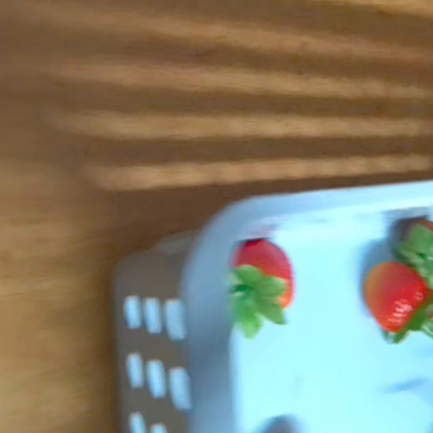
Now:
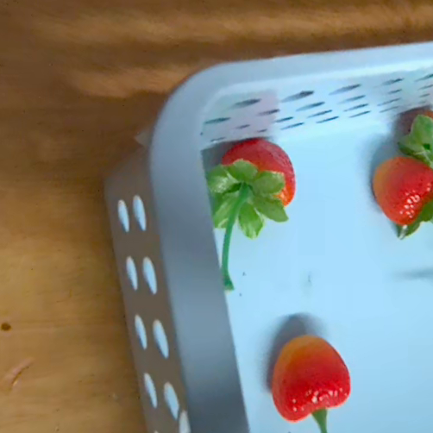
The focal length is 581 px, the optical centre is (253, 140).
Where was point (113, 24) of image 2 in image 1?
[87, 127]
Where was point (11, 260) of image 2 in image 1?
out of view
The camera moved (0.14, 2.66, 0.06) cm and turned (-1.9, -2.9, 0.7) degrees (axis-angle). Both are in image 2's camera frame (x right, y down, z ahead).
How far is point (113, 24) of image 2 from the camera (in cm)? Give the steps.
Match in image 1: (87, 127)
Lens distortion: small, but non-square pixels can throw off triangulation
Depth ≈ 19.4 cm
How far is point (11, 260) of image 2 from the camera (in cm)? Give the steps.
Match in image 1: out of view, so can't triangulate
Depth ≈ 16.7 cm
